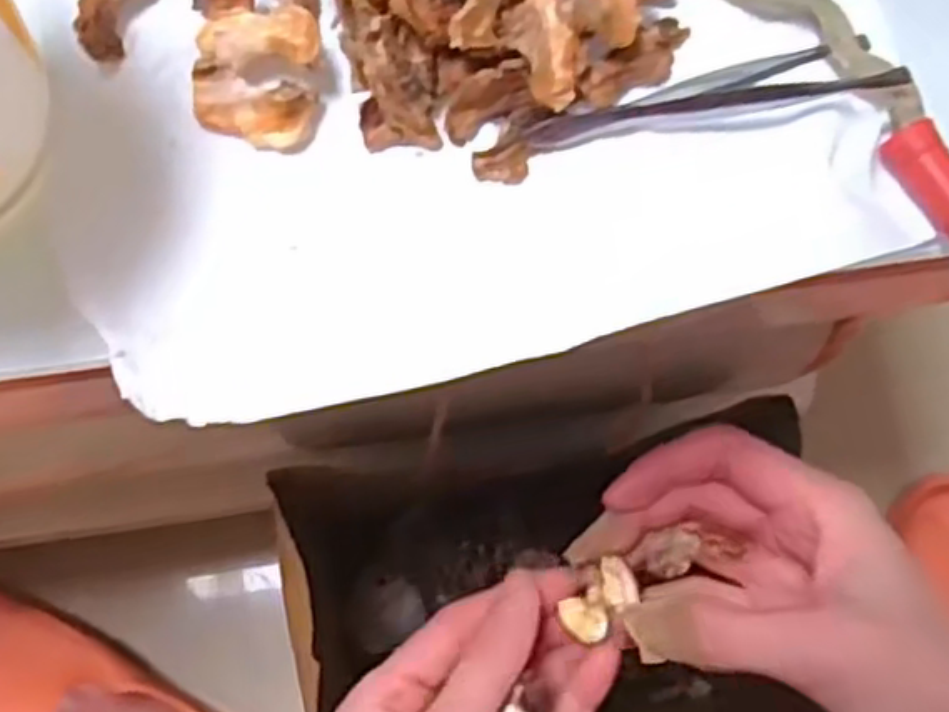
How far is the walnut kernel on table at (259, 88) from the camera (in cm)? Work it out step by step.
Opposite edges: (282, 4), (282, 154)
Actual size ≈ 3.2 cm
Size in the image = 154 - 4 = 150 px
Focal length ≈ 1040 px
Depth = focal length × actual size / size in the image = 1040 × 3.2 / 150 = 22.2 cm
